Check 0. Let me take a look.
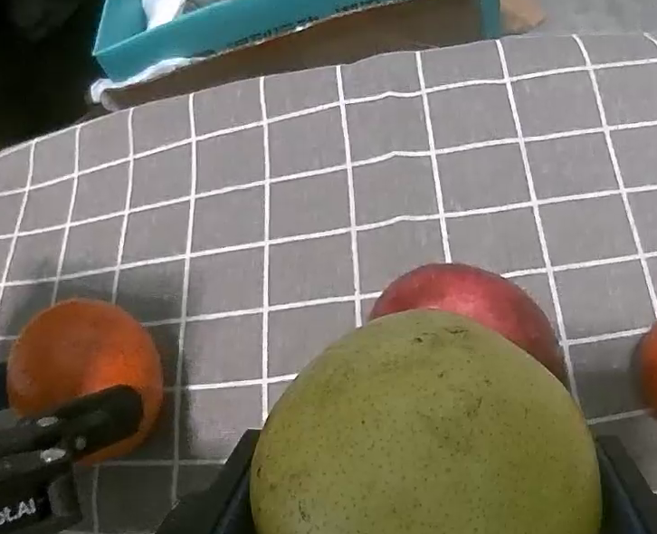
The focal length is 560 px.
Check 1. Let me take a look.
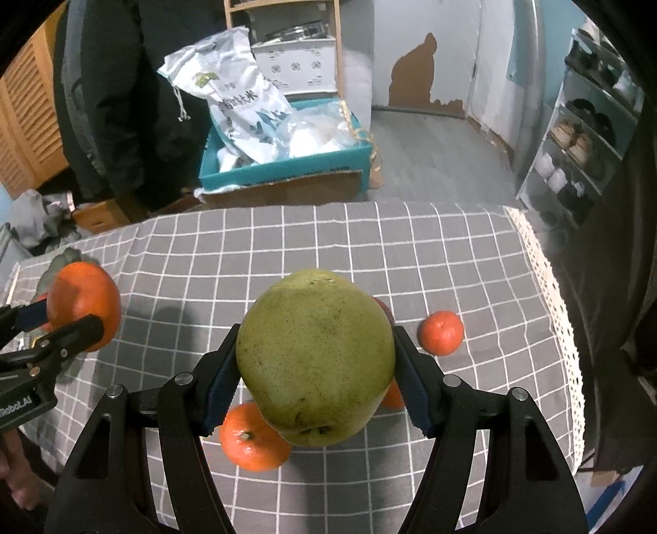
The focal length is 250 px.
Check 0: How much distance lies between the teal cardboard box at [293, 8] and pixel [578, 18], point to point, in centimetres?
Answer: About 63.2 cm
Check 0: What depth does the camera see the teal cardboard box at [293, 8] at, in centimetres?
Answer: About 41.5 cm
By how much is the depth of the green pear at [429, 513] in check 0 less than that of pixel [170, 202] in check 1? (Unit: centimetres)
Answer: 70.2 cm
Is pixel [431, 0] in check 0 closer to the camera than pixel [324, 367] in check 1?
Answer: No
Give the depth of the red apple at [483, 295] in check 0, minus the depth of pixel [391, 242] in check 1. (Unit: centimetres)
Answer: -14.2 cm
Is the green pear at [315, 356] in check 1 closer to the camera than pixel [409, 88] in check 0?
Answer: Yes
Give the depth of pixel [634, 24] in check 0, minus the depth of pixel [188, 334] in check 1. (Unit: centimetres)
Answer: 52.5 cm
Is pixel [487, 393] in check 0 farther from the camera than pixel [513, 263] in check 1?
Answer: No
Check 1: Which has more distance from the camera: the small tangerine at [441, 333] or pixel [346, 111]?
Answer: Pixel [346, 111]
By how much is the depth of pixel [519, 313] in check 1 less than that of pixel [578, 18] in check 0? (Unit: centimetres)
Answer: 58.6 cm
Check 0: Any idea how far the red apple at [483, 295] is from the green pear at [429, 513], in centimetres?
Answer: About 9.9 cm
